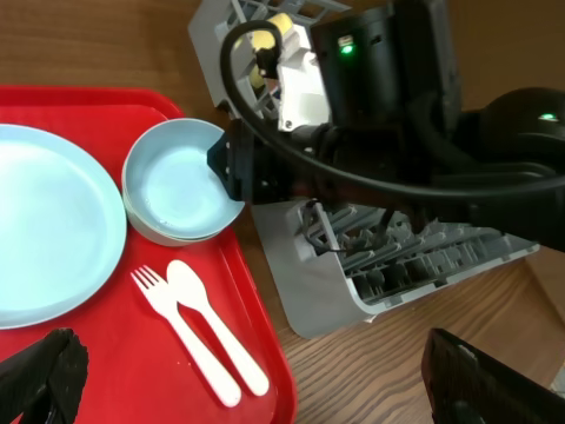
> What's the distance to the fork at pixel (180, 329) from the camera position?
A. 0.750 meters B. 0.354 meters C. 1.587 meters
B
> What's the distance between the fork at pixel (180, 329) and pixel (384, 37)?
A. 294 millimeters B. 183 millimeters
A
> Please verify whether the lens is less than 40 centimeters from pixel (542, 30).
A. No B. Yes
A
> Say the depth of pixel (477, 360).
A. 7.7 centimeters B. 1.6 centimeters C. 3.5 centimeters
A
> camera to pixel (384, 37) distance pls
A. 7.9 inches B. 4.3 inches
A
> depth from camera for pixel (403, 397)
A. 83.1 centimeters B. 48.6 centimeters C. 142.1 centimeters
B
